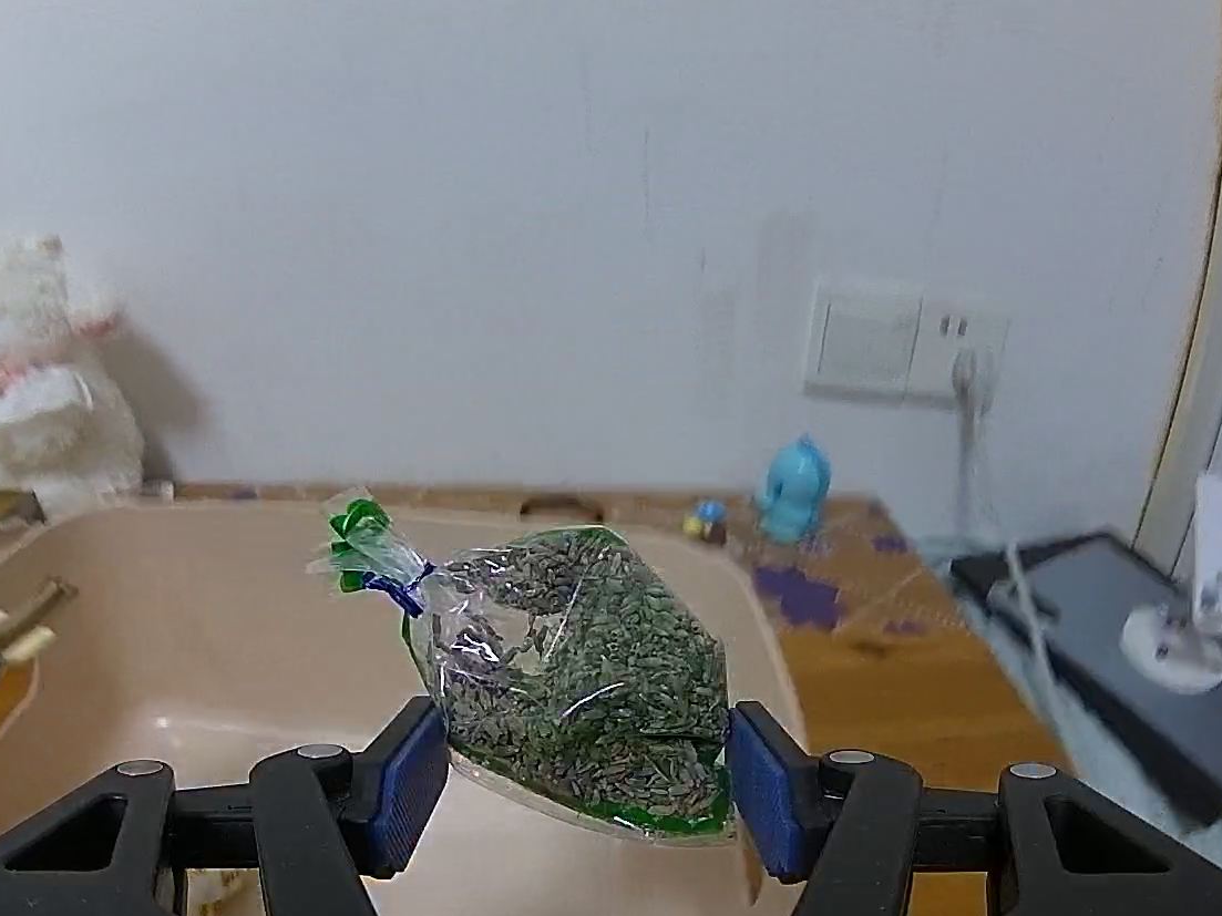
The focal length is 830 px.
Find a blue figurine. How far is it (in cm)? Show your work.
Location: (793, 487)
Opposite edges: (779, 542), (807, 435)
Size in pixels = √((807 − 779)² + (542 − 435)²) = 111 px
Real size ≈ 8.0 cm
Depth = focal length × real size / size in pixels = 830 × 8.0 / 111 = 59.8 cm
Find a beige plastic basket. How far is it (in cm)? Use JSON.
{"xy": [203, 652], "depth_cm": 35.7}
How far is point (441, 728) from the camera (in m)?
0.12
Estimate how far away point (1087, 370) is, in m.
0.64
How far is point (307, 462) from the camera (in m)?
0.63
